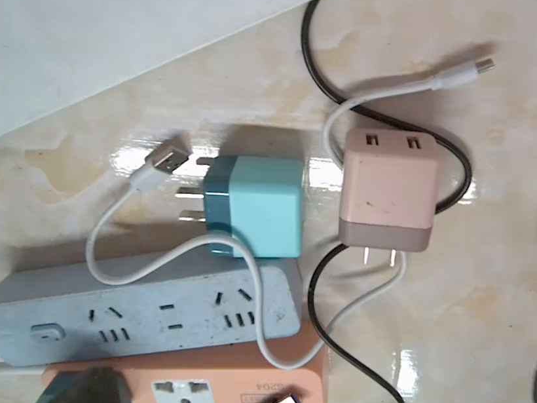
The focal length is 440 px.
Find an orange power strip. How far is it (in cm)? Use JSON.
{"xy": [227, 371], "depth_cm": 23.8}
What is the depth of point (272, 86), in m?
0.207
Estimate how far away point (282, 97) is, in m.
0.209
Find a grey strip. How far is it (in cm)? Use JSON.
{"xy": [147, 312], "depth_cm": 23.0}
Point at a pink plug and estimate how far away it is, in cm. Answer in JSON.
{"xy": [386, 187], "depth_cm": 19.4}
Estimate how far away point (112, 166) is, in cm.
22.9
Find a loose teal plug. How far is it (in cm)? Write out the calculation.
Location: (255, 206)
Endpoints: (203, 205), (304, 211)
Apparent span = √((304 - 203)² + (211 - 205)²) = 101 px
True span ≈ 4.6 cm
Distance = focal length × true span / apparent span = 440 × 4.6 / 101 = 20.0 cm
